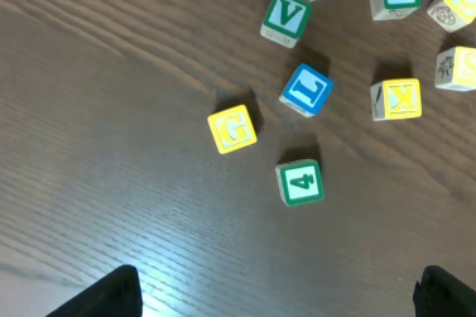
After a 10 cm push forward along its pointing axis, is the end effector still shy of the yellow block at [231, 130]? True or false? true
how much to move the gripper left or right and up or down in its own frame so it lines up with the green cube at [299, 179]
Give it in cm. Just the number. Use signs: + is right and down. (1.9, 9.0)
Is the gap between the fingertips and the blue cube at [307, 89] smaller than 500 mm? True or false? true
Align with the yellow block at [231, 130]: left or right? left
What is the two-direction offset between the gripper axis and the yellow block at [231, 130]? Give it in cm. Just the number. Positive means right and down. (-3.3, 5.4)
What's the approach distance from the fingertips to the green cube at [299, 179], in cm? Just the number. 20.0
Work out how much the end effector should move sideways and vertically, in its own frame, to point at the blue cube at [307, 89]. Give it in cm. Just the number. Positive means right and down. (2.4, 2.8)
